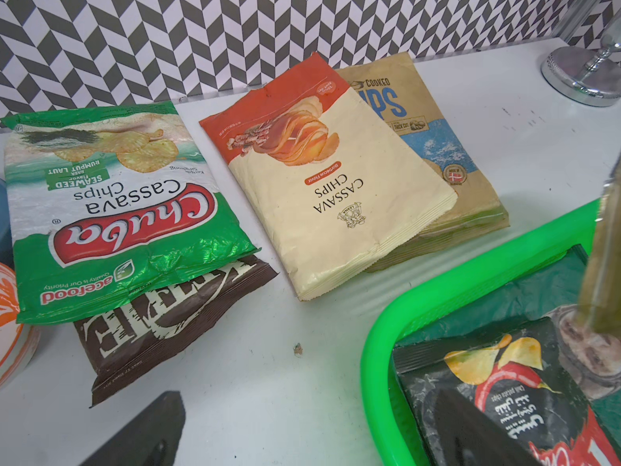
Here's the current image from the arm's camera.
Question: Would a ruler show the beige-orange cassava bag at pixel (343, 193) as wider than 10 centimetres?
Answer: yep

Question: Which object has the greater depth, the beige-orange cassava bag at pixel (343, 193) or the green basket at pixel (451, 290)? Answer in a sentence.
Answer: Of the beige-orange cassava bag at pixel (343, 193) and the green basket at pixel (451, 290), the one with the larger depth is the beige-orange cassava bag.

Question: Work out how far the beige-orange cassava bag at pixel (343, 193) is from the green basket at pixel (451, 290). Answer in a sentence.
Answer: The straight-line distance between the beige-orange cassava bag at pixel (343, 193) and the green basket at pixel (451, 290) is 15.2 centimetres.

